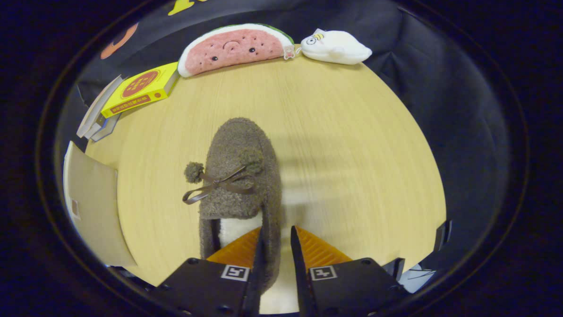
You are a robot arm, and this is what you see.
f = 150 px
**camera to the spot at pixel <386, 175> distance pls
Measure in cm.**
19.9 centimeters

**Nearer to camera: the spot at pixel <380, 162>, or the spot at pixel <222, 106>?**
the spot at pixel <380, 162>

**In three-dimensional space, how far apart are the spot at pixel <386, 175> and the spot at pixel <380, 162>? Measure in cm.**
2.7 centimeters

**So how far away from us is the spot at pixel <368, 137> in this picture? Measure in cm.**
23.0 centimeters

**depth from camera for the spot at pixel <260, 95>
Measure in cm.**
26.3 centimeters

**Tell me the distance from the viewpoint to the spot at pixel <349, 71>. Measure in cm.**
32.6 centimeters

**Give me the range from the camera to the spot at pixel <166, 115>. Measure in cm.**
24.0 centimeters

